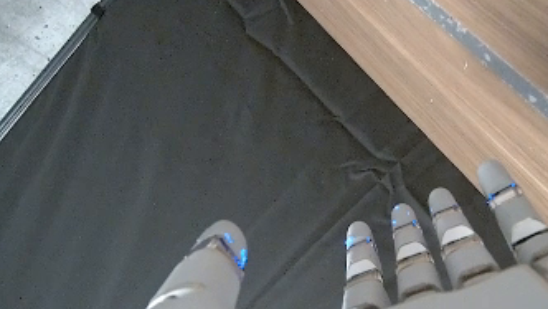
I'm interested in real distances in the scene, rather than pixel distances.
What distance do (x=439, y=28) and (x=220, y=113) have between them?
48.6 centimetres

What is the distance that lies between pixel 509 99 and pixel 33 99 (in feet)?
3.471

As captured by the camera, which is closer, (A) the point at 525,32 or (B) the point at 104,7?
(A) the point at 525,32

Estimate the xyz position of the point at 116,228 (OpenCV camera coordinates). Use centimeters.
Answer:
(-26.7, 12.7, 72.7)

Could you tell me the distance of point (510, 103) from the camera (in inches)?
8.70

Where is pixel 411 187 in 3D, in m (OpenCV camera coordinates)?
(0.184, 0.039, 0.462)

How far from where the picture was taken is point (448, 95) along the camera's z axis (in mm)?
312

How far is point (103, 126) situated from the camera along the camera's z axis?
0.855 metres

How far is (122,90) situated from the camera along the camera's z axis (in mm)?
862

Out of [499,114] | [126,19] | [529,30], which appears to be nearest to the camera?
[529,30]

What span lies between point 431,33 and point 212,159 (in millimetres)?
461

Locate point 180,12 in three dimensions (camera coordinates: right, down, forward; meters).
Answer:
(-0.173, -0.258, 0.855)

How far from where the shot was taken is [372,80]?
55.4 centimetres

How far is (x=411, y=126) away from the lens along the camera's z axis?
493mm

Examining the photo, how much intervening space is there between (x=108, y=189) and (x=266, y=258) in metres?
0.381

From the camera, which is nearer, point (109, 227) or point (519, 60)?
point (519, 60)

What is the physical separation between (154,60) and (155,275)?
406 mm

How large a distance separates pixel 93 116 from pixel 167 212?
31.7 centimetres

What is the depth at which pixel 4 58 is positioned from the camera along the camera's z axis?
104.4 cm

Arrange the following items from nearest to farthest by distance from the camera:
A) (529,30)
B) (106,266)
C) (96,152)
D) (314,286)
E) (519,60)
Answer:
(529,30) < (519,60) < (314,286) < (106,266) < (96,152)

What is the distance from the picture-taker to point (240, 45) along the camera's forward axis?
0.729 m

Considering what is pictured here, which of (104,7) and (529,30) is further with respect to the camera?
(104,7)

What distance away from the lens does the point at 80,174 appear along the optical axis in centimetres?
83.8
